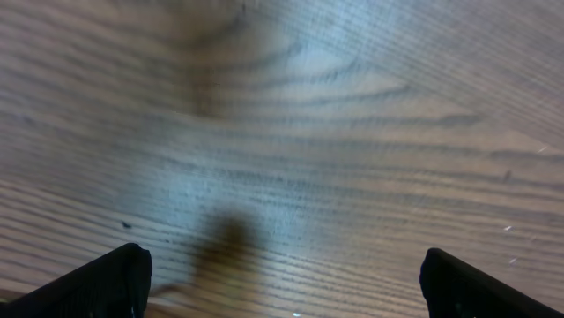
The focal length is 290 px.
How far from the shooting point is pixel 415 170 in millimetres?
172

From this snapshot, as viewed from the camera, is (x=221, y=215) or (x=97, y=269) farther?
(x=221, y=215)

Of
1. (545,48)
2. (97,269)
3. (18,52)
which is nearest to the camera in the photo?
(97,269)

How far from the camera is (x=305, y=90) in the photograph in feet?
0.49

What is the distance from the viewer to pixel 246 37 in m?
0.14

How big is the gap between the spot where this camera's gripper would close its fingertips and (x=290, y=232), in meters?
0.09

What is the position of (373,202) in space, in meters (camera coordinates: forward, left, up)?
(0.177, -0.056, -0.027)

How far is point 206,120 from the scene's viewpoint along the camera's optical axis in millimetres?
150

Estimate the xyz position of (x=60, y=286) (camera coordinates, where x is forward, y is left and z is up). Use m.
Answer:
(0.064, 0.050, -0.029)

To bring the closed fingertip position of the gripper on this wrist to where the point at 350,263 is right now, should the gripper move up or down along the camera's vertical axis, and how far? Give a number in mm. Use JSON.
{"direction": "down", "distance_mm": 36}

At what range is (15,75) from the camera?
0.13 metres

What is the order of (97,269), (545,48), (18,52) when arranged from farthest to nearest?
(545,48) > (18,52) > (97,269)

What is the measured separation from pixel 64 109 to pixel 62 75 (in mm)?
16

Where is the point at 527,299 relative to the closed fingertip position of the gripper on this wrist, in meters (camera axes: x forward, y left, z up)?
(-0.033, -0.055, 0.003)

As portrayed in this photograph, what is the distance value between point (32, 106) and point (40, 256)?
0.09 meters

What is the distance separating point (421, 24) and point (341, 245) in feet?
0.44

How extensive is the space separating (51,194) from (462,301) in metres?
0.19

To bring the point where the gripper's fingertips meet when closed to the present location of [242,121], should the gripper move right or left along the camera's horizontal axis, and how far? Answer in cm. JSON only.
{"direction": "left", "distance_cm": 2.0}

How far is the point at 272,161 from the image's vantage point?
6.35 inches

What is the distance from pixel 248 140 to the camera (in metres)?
0.16

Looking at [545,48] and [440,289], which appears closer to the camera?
[440,289]

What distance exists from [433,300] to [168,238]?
0.14m

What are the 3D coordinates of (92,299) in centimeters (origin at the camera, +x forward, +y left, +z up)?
(7.1, 4.8, -3.5)

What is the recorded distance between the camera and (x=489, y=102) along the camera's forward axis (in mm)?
161

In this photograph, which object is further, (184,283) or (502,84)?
(184,283)

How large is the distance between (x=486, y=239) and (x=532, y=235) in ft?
0.11

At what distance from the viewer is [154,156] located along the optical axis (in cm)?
15.4
